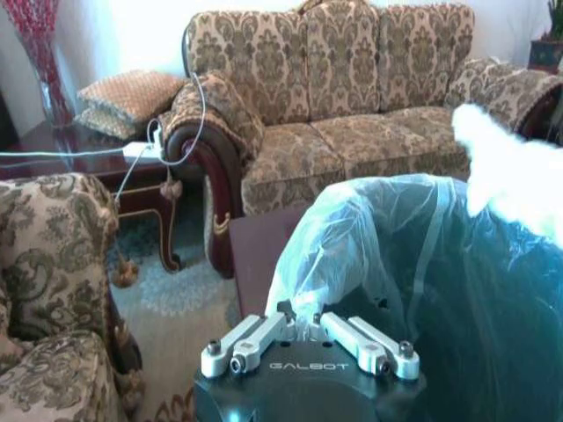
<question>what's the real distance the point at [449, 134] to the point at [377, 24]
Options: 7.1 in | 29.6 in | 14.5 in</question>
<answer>29.6 in</answer>
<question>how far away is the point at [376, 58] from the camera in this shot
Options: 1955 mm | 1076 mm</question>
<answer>1955 mm</answer>
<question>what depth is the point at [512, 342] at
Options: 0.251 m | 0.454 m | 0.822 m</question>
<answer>0.251 m</answer>
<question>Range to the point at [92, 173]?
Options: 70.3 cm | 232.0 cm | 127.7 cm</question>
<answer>127.7 cm</answer>
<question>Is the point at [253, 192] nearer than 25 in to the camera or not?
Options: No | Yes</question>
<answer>No</answer>
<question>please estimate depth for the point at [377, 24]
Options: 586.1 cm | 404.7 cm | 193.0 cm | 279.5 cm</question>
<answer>193.0 cm</answer>
